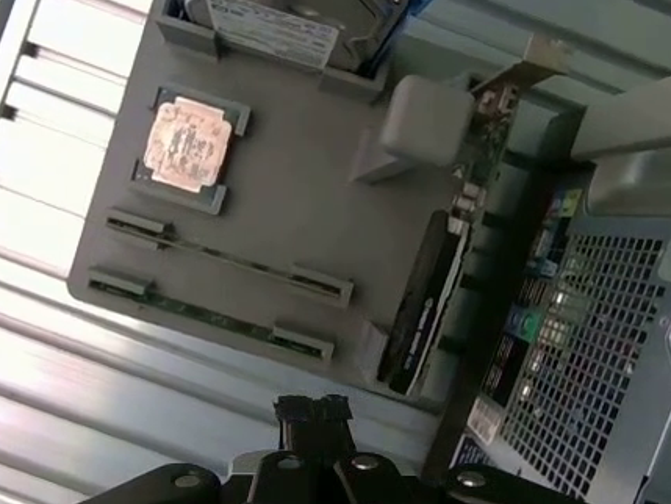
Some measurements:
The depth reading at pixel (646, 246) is 26.3 centimetres.
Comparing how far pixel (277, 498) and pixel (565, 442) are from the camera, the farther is pixel (565, 442).
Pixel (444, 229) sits 29.9 centimetres from the camera.
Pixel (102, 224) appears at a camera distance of 35.0 centimetres.
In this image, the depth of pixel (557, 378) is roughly 29.7 centimetres.
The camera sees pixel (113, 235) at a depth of 35.0 centimetres.
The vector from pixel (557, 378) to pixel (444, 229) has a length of 8.6 centimetres.
